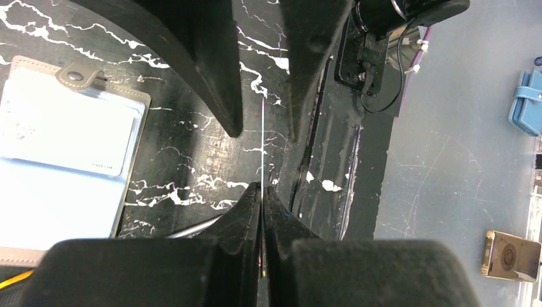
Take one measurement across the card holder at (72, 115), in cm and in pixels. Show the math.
Real size ~ 14.9 cm
Edge pixels: (34, 257), (84, 66)
Apparent size = sqrt((84 - 34)**2 + (257 - 66)**2) = 197 px
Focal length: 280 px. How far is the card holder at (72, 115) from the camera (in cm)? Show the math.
Distance = focal length * real size / apparent size = 280 * 14.9 / 197 = 21.2 cm
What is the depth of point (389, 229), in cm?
38.2
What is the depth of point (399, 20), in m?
0.31
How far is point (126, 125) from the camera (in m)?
0.23
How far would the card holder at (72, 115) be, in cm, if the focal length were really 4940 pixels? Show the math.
Distance = focal length * real size / apparent size = 4940 * 14.9 / 197 = 373.6 cm
